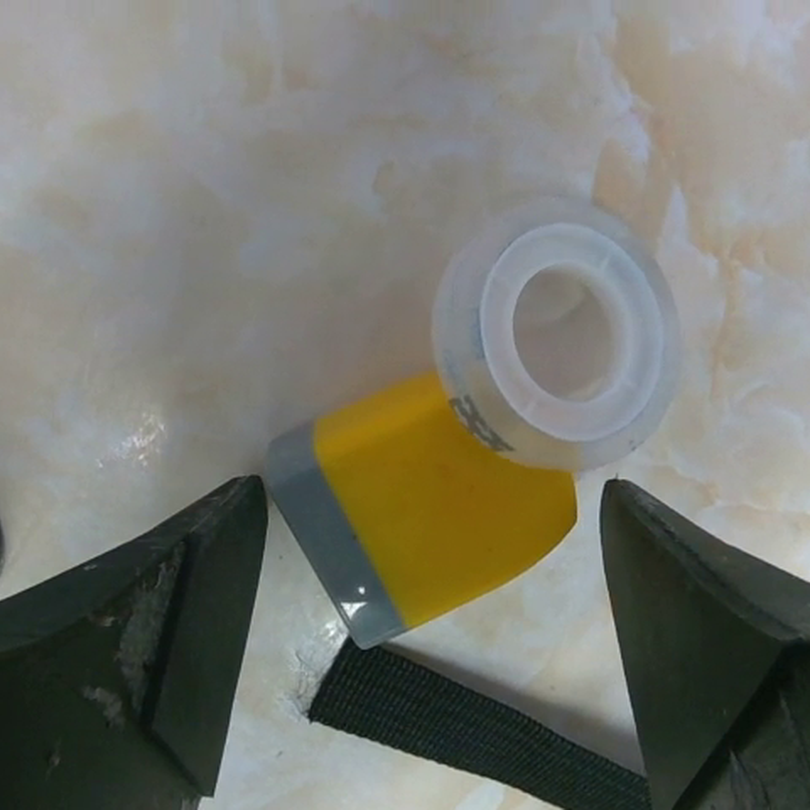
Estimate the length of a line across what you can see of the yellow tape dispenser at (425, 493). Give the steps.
Real span ≈ 4.4 cm
Opposite edges: (376, 394), (477, 596)
Span in pixels = √((477 − 376)² + (596 − 394)²) = 226 px
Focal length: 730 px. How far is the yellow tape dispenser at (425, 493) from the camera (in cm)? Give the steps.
Distance from the camera = focal length × real span / span in pixels = 730 × 4.4 / 226 = 14.2 cm
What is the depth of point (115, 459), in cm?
14.6
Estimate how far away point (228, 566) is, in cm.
12.4
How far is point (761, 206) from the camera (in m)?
0.148
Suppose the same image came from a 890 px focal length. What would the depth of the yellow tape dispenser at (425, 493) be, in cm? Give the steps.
Distance from the camera = focal length × real span / span in pixels = 890 × 4.4 / 226 = 17.3 cm
